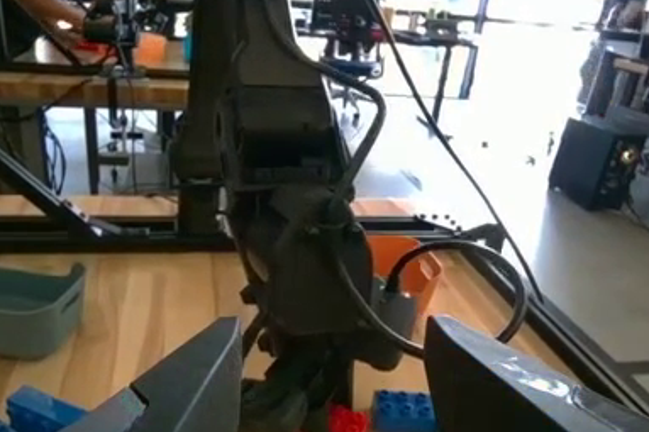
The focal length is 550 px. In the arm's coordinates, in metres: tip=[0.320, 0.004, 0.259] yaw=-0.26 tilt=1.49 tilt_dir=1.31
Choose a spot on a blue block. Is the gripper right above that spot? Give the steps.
Blue block: at (402, 407)
Where the gripper would land: below the image
Error right in the image ≈ 0.095 m
Error up in the image ≈ 0.268 m
Image right, in the arm's axes = (cos(yaw), sin(yaw)) = (cos(-0.26), sin(-0.26)) = (0.966, -0.257)
Image up, in the arm's axes = (-sin(yaw), cos(yaw)) = (0.257, 0.966)
Move = error right × image right + error up × image up = 0.095 × (0.966, -0.257) + 0.268 × (0.257, 0.966) = (0.161, 0.234) m
Target = tip + move = (0.320, 0.004) + (0.161, 0.234) = (0.481, 0.238) m
Length of the move = √(0.161² + 0.234²) = 0.284 m
Lined up (within 0.02 m)? 0.284 ≥ 0.02, so no
